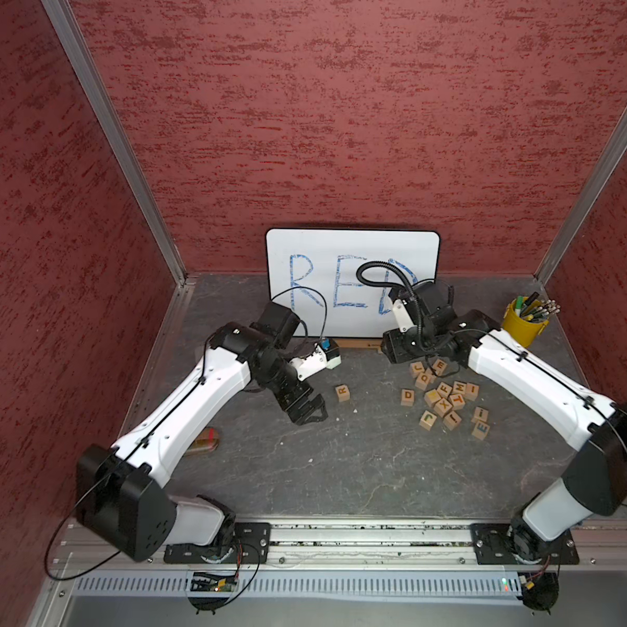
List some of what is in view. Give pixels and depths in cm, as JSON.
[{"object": "wooden block purple i", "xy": [452, 419], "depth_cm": 90.1}, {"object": "wooden block green J", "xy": [428, 418], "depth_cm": 90.0}, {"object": "wooden block letter X", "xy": [442, 407], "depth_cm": 91.5}, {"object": "wooden block blue E", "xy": [480, 429], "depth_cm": 88.6}]
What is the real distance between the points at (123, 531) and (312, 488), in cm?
45.9
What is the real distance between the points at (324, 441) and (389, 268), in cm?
48.5
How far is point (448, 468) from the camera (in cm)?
85.5
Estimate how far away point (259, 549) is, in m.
0.742
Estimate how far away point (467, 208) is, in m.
1.071
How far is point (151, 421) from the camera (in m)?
0.451
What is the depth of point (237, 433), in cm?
90.5
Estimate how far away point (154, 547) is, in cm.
44.6
